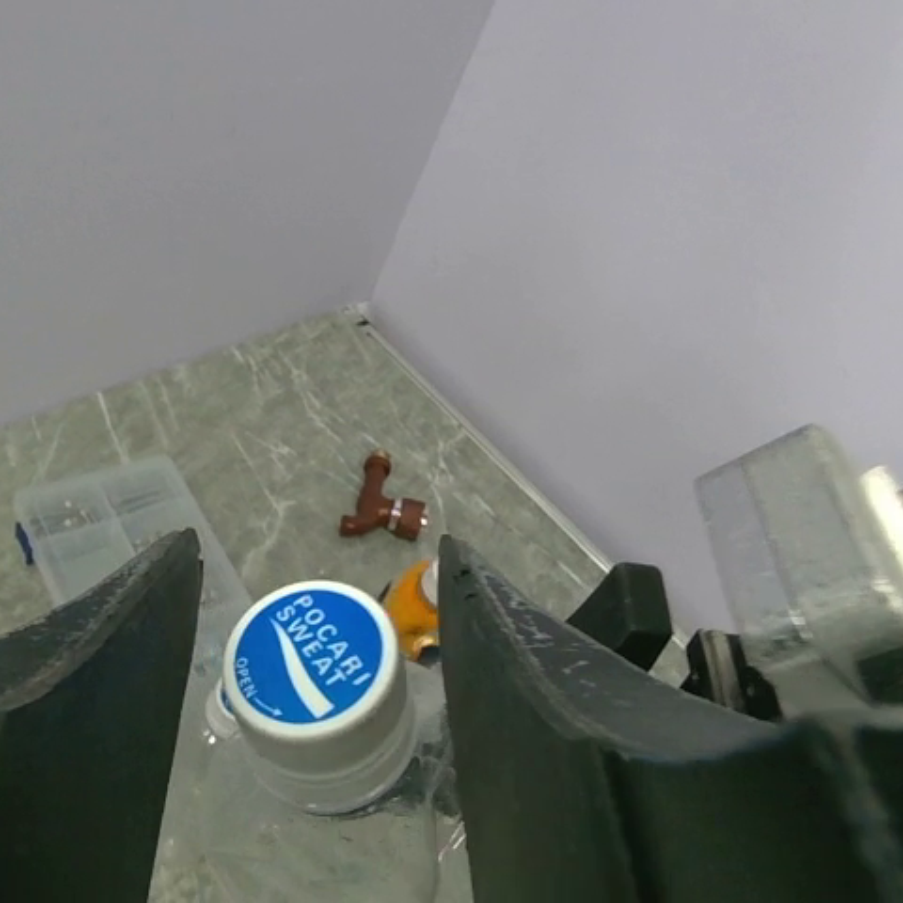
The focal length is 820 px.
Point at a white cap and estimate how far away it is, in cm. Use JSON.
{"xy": [311, 676], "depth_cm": 12.9}
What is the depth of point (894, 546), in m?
0.122
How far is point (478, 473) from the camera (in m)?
0.875
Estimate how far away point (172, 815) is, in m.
0.561
